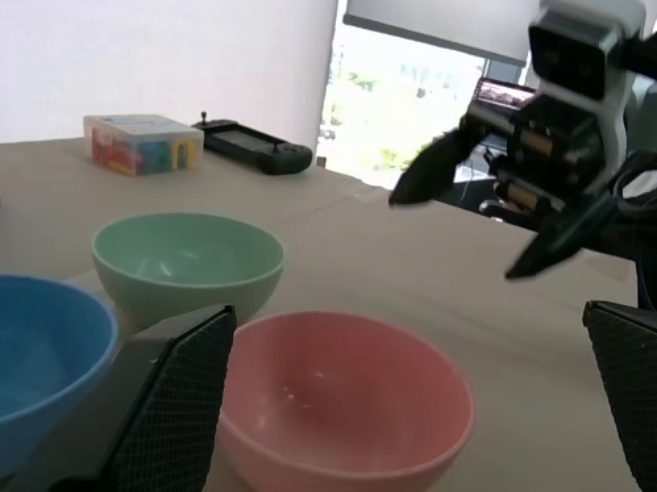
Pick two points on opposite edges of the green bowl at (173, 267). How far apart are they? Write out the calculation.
True span ≈ 12.5 cm
Edges: (97, 272), (283, 262)
Span in pixels = √((283 - 97)² + (272 - 262)²) = 186 px
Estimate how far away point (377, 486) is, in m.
0.203
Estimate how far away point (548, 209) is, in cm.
29.4
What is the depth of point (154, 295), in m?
0.316
